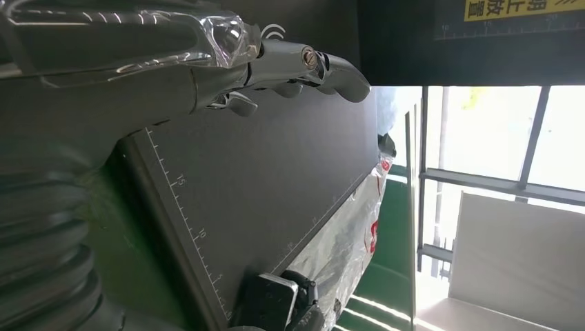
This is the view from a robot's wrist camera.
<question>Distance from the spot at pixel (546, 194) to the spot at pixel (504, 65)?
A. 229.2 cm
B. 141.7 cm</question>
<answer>A. 229.2 cm</answer>
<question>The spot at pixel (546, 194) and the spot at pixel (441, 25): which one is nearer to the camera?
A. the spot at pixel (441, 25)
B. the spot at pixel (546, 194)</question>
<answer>A. the spot at pixel (441, 25)</answer>
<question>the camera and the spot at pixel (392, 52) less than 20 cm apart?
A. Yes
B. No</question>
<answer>B. No</answer>
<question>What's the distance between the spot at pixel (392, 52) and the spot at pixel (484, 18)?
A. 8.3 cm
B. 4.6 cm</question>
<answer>A. 8.3 cm</answer>
